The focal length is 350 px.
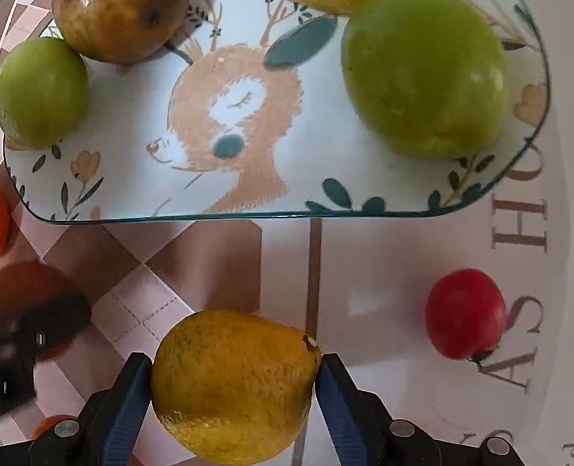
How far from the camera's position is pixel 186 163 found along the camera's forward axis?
5.65 inches

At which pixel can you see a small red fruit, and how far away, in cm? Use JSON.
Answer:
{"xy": [466, 319], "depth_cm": 10.3}

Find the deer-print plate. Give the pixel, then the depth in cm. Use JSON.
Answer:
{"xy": [177, 211], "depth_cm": 12.4}

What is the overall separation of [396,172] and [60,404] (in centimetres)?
23.1

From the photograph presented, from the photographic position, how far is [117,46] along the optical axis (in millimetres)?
125

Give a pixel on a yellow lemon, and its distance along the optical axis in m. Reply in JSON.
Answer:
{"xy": [229, 395], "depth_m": 0.081}

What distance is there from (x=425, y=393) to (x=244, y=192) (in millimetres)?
109

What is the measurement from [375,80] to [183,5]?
10.5cm

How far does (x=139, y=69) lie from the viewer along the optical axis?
0.157 metres

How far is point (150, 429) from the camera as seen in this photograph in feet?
0.502

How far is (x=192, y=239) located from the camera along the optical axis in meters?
0.153

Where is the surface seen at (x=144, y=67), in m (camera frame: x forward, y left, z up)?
(0.156, 0.070, 0.090)

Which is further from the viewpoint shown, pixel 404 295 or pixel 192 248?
pixel 192 248

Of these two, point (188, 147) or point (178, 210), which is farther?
point (188, 147)

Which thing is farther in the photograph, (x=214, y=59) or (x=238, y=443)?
(x=214, y=59)

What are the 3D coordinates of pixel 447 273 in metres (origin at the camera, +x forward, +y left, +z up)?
(0.128, -0.065, -0.014)

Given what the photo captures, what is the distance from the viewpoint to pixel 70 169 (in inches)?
6.29

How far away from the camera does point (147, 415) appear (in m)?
0.154

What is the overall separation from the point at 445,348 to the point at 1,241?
0.255 metres

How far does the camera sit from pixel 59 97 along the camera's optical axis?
0.426 feet
